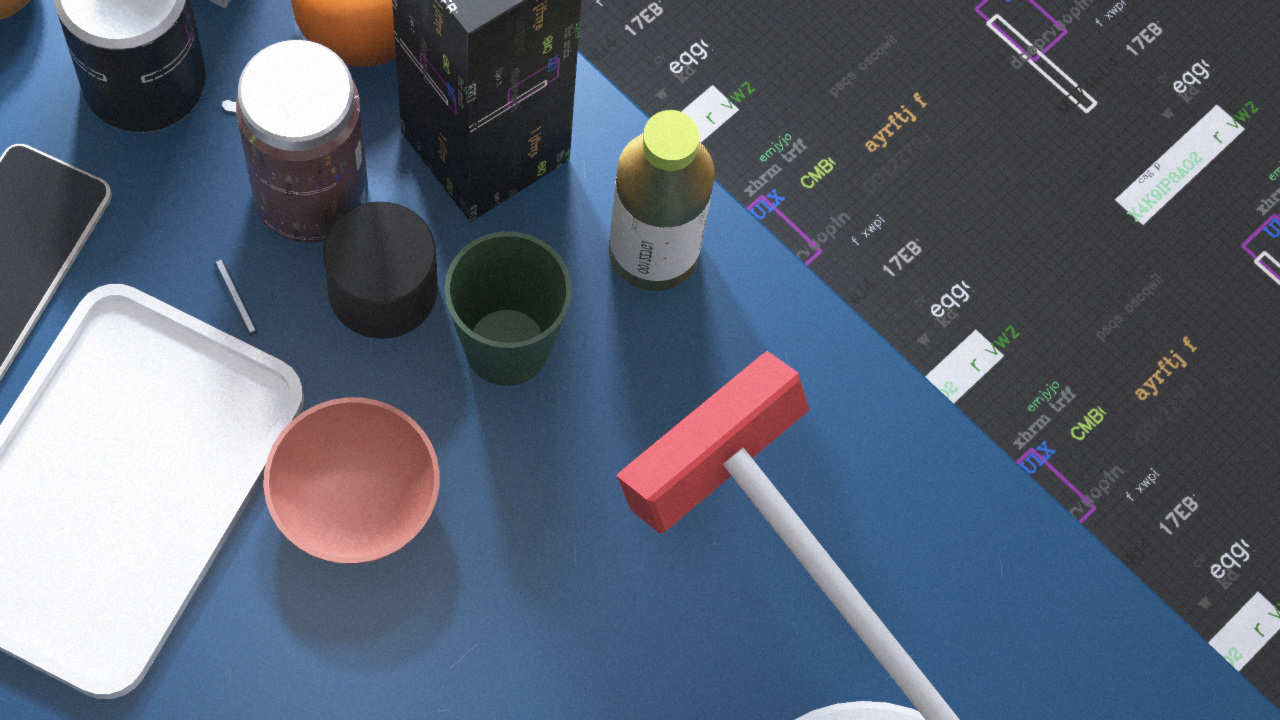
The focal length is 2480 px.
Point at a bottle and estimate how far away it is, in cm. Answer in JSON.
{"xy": [661, 203], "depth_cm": 135.5}
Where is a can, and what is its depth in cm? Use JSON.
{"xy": [135, 59], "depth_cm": 139.0}
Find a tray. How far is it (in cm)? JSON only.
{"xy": [127, 482], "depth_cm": 139.1}
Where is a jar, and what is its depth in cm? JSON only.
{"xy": [301, 138], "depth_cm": 133.4}
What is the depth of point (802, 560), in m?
1.08
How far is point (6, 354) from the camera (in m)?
1.41
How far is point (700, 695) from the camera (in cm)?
136.8
